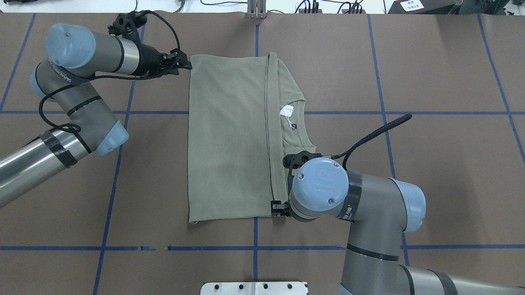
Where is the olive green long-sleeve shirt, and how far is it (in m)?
(234, 99), 0.902 m
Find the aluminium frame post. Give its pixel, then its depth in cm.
(256, 9), 99.1 cm
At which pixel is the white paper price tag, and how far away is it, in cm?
(287, 111), 90.0 cm
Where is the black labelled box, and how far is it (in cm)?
(407, 7), 110.1 cm
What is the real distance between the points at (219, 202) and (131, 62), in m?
0.406
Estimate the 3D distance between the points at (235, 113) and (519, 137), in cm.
87.6
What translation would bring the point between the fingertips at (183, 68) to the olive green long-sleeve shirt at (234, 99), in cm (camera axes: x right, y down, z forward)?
13.2, 7.0, 10.1
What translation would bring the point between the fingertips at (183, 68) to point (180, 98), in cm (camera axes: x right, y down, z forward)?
-4.4, 6.3, 11.6
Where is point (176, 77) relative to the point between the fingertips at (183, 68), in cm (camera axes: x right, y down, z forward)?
-6.4, -0.9, 14.0
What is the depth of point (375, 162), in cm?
85.0
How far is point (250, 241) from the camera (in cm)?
76.5
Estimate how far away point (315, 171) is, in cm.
41.2
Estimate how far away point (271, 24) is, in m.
1.025
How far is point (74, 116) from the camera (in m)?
0.582
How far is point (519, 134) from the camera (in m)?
0.886
